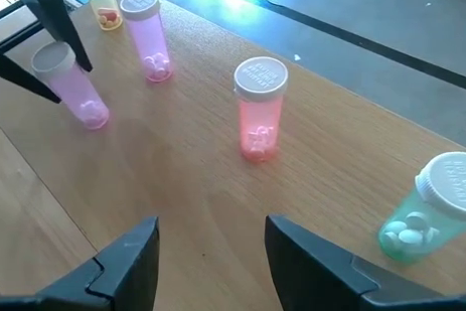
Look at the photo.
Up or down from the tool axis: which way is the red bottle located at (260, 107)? In the gripper frame, the vertical direction toward the red bottle located at (260, 107) is up.
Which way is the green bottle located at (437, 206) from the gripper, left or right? For alignment with the green bottle located at (437, 206), the direction of travel is right.
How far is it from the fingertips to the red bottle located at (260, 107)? The red bottle located at (260, 107) sits 0.082 metres from the gripper's fingertips.
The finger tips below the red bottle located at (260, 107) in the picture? Yes.
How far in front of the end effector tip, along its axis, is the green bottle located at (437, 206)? Along the gripper's pointing direction, the green bottle located at (437, 206) lies ahead of the fingertips by 0.010 metres.
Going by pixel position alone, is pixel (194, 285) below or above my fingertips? Pixel (194, 285) appears below the fingertips in the picture.
